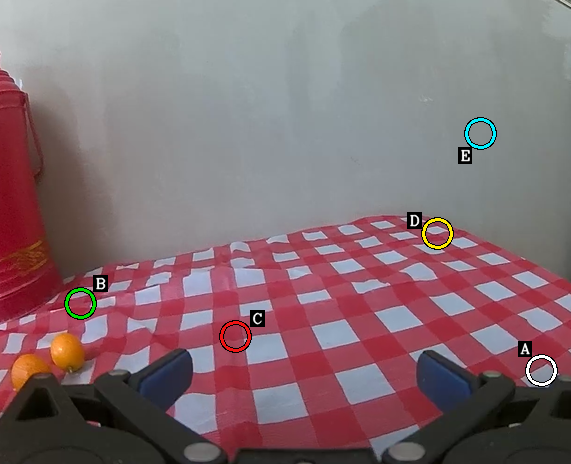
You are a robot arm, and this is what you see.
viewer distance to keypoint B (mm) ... 359
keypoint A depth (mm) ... 171
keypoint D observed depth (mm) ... 453
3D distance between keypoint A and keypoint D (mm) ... 298
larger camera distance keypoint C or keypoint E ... keypoint E
